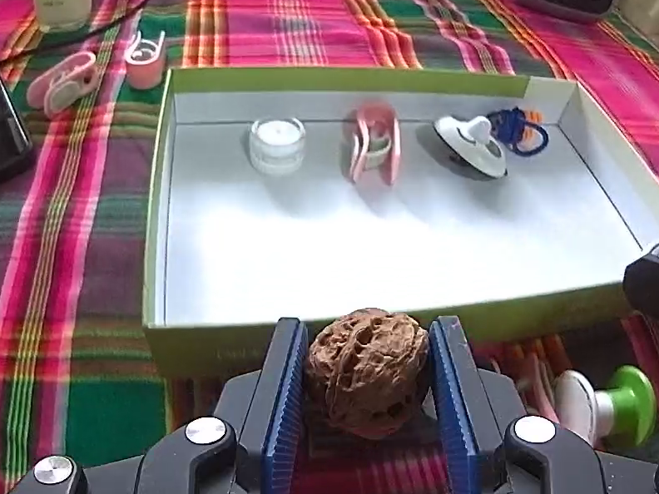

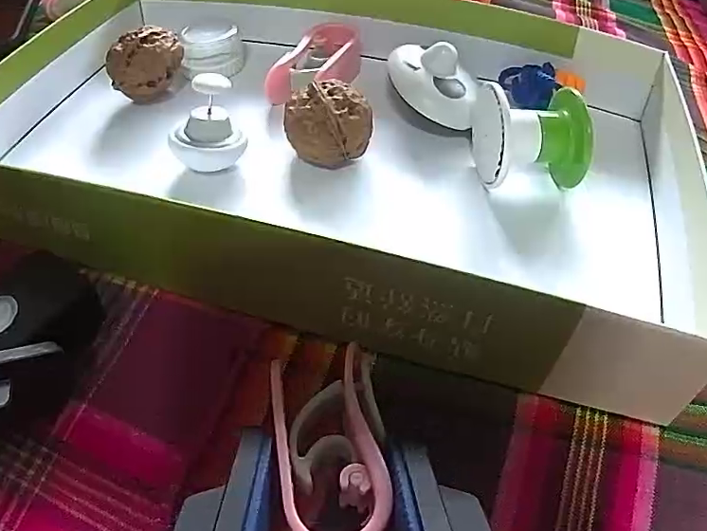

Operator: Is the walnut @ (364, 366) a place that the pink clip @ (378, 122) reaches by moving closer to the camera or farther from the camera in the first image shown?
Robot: closer
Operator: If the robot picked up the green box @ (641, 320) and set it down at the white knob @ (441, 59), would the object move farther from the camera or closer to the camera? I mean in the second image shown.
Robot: farther
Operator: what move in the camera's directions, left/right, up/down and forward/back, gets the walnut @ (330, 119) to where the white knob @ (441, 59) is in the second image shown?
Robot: right: 39 millimetres, then up: 29 millimetres, then forward: 16 millimetres
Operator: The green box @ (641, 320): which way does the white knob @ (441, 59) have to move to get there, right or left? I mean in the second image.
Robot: right
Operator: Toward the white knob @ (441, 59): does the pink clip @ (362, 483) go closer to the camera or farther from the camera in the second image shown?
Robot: farther
